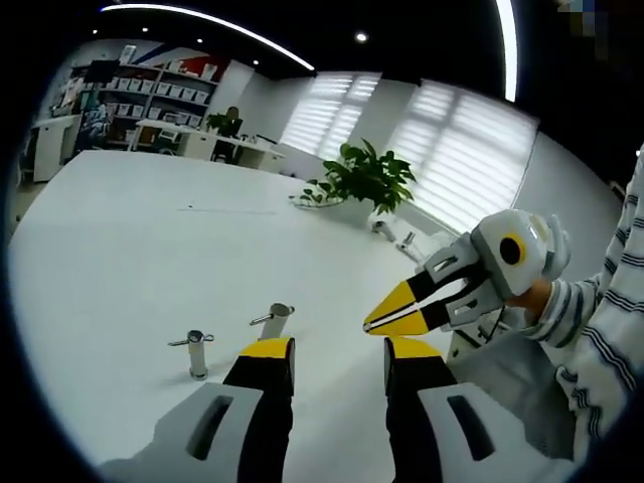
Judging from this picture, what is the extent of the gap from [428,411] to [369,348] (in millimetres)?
258

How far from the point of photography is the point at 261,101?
430.5 cm

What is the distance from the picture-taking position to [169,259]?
0.803 ft

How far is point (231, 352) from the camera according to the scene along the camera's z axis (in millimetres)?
184

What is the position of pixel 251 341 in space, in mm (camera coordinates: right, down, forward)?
(-97, 108, 210)

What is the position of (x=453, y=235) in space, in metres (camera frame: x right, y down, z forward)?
(1.312, -0.112, 2.146)

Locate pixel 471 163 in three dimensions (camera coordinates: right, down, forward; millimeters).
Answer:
(1563, -957, 1982)

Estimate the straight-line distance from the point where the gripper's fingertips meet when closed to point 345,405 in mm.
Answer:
133

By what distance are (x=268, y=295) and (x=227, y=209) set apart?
1.003 feet

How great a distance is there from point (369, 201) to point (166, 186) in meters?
0.730

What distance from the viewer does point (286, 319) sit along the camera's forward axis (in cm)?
19.3

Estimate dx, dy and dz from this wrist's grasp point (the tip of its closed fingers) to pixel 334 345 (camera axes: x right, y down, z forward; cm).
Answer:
(-0.6, 7.6, 14.9)

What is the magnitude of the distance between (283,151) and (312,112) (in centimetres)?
95.2

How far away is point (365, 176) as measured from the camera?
831mm

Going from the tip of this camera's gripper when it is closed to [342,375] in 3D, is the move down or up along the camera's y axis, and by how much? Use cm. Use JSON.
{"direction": "down", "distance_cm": 9.7}

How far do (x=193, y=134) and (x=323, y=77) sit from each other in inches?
109.97

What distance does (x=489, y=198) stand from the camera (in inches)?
74.82

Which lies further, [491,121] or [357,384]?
[491,121]

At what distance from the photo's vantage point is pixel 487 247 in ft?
0.500

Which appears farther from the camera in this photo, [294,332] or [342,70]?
[342,70]

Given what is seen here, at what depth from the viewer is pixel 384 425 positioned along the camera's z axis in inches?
6.73

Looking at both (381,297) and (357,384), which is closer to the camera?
(357,384)

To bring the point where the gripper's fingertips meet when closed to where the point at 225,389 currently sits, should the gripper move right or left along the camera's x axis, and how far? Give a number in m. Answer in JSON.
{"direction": "left", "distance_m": 0.041}

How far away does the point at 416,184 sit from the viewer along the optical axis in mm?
2390

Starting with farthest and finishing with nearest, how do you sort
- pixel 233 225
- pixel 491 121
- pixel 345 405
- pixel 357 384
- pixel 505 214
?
pixel 491 121, pixel 233 225, pixel 357 384, pixel 345 405, pixel 505 214

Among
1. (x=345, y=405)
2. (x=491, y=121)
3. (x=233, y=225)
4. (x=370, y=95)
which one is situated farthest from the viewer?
(x=370, y=95)

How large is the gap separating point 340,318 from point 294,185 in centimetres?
95.9
